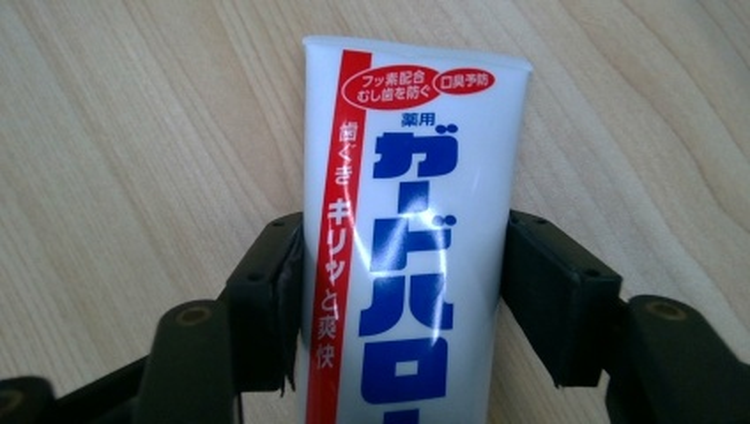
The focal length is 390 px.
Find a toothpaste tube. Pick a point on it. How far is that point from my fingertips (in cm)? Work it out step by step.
Where the fingertips would meet: at (404, 234), depth ≈ 11.2 cm
Toothpaste tube: at (414, 108), depth ≈ 7.6 cm
Forward = object depth − fingertip depth = 7.6 − 11.2 = -3.6 cm
Right of the fingertips ≈ -0.1 cm
Down from the fingertips ≈ -2.7 cm
Total distance = √(forward² + right² + down²) = √((-3.6)² + (-0.1)² + (-2.7)²) = 4.5 cm
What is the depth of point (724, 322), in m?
0.109
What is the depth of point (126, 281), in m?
0.109
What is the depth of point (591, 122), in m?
0.111
